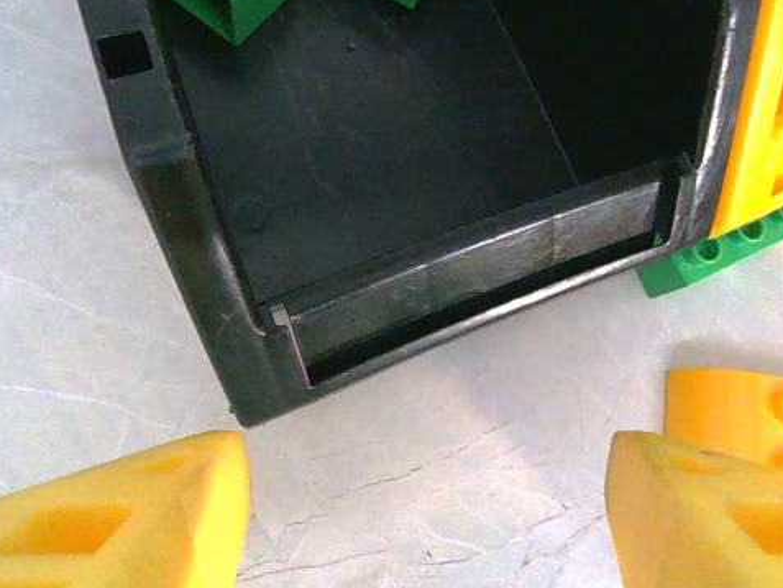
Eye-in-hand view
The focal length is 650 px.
**If the arm reached for the image centre instead of the small green brick near <724, 252>, which way would it be off from the small green brick near <724, 252>, right or left?
1: left 2: right**
1

**Sweeping upward from the bottom border of the picture, would the small green brick near <724, 252> be reached before the yellow brick near <778, 411>?
1: yes 2: no**
2

**If the yellow brick near <778, 411> were reflected across the gripper in the camera view, which side of the gripper would it end up on, right or left?
1: left 2: right**
1

